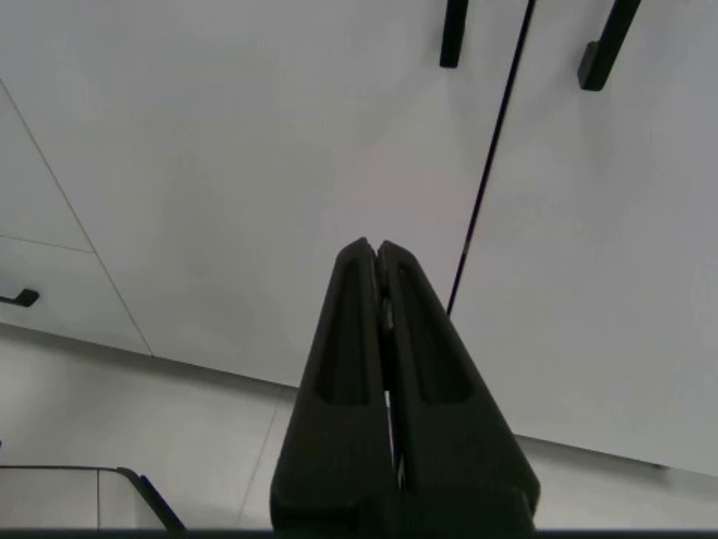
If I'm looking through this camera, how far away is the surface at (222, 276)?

~19.8 inches

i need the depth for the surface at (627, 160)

~12.2 inches

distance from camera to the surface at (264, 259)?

~18.4 inches

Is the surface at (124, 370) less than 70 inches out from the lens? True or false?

true

